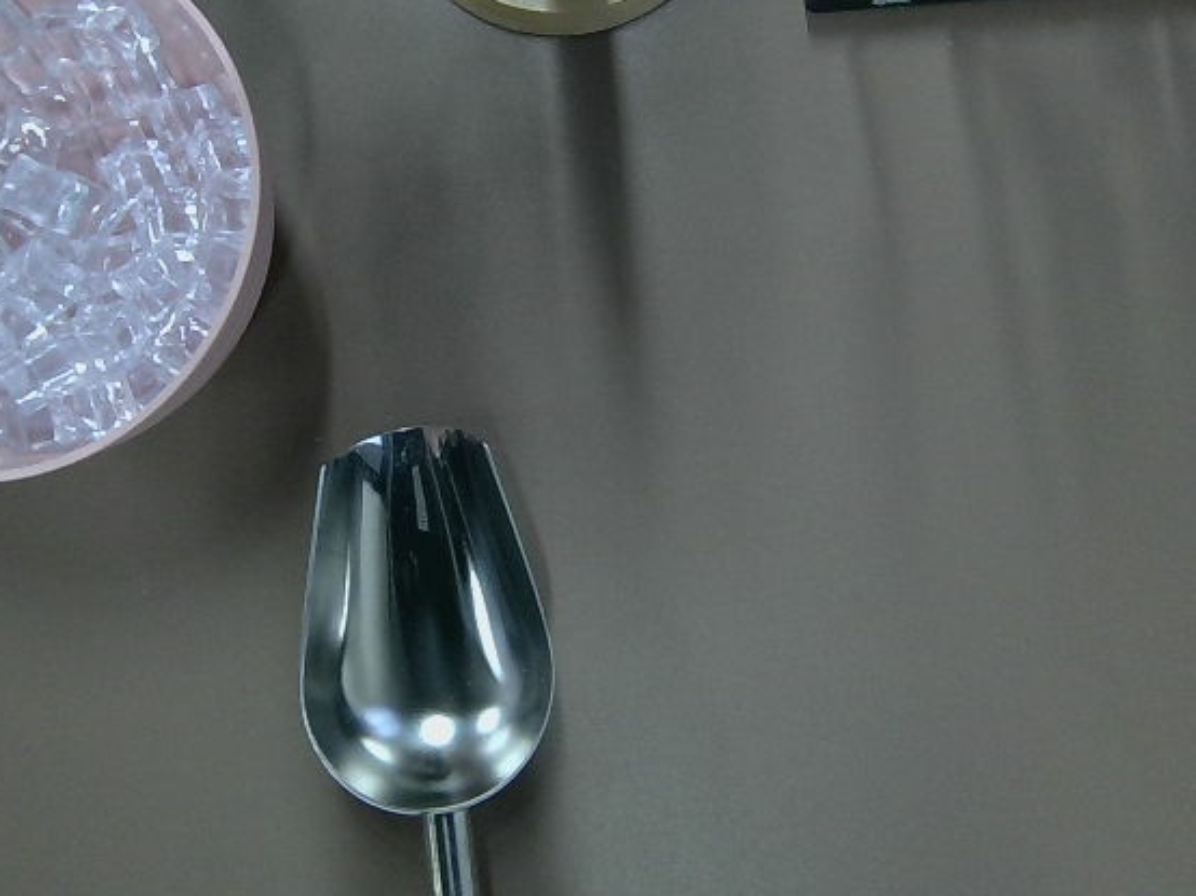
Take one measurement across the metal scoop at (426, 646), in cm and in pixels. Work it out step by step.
Actual span ≈ 15.4 cm
Edge pixels: (426, 428), (426, 830)
Span in pixels = 830 − 428 = 402 px
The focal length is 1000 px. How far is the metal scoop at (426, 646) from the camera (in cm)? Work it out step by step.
Depth = focal length × actual span ÷ span in pixels = 1000 × 15.4 ÷ 402 = 38.3 cm
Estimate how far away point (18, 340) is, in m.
0.378
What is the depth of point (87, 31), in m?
0.390
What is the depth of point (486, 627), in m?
0.391
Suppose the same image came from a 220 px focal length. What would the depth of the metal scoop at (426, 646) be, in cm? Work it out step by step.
Depth = focal length × actual span ÷ span in pixels = 220 × 15.4 ÷ 402 = 8.4 cm
